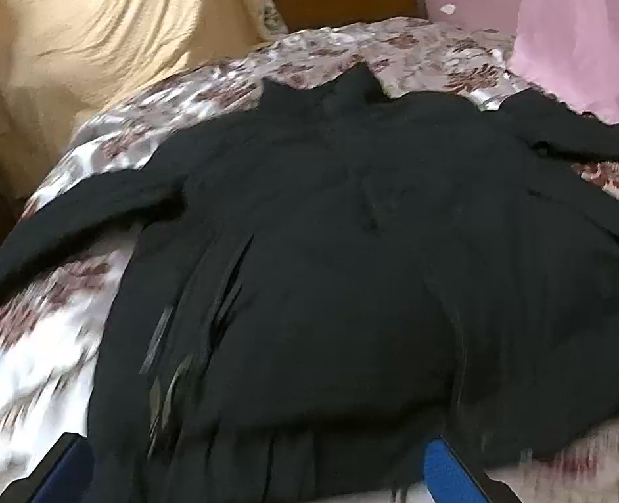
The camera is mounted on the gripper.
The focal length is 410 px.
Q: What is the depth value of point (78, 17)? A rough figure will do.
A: 1.14m.
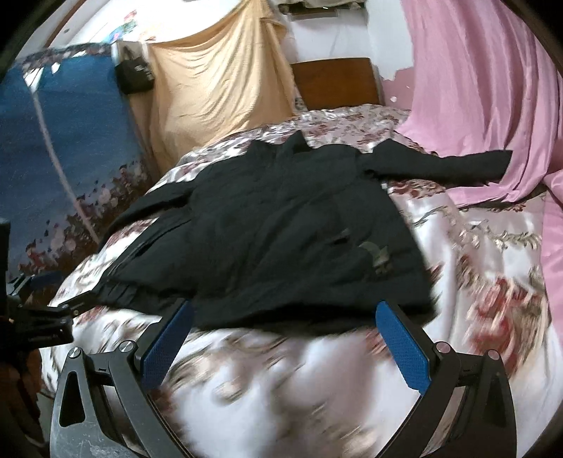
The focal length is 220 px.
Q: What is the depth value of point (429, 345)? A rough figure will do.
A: 0.06m.
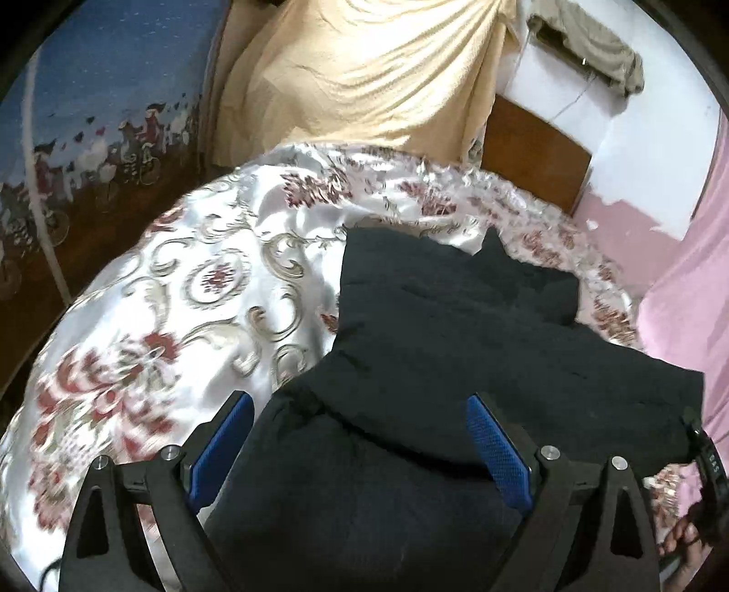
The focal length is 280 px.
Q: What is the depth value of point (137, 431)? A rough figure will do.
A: 0.12m.
